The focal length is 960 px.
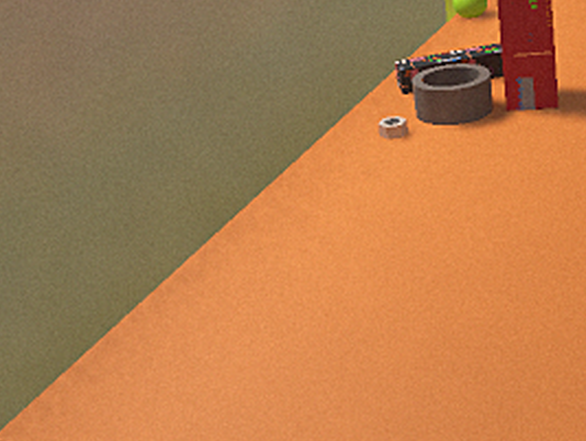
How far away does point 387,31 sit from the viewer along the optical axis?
216.4 cm

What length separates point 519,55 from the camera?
3.910 feet

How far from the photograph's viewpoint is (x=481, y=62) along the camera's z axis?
133.7cm

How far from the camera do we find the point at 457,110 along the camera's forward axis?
120.8 cm

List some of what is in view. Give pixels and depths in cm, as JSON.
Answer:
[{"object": "box", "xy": [525, 23], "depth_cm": 117.0}]

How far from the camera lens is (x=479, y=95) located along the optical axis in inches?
47.57

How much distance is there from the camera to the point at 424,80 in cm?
126.3

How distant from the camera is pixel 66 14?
4.056 ft
